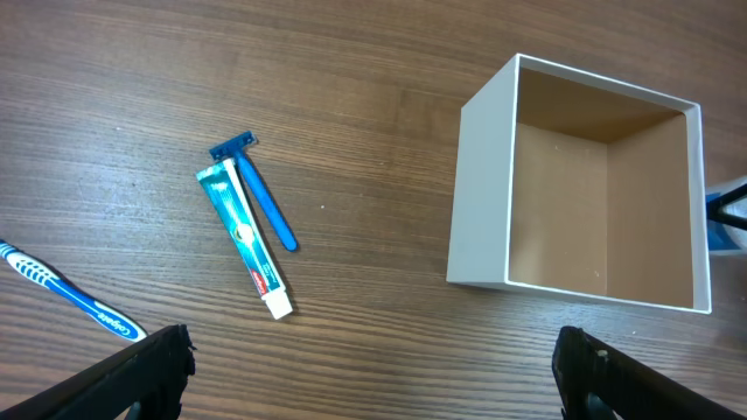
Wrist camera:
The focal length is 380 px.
For the fingers to line up with the blue razor at 229,149, the hand should shift 0.128 m to the left.
In the gripper's forward direction, the gap from the tips to the container at 579,215 measures 0.294 m.
The gripper's remaining advance to be level with the blue razor at 229,149 is 0.254 m.
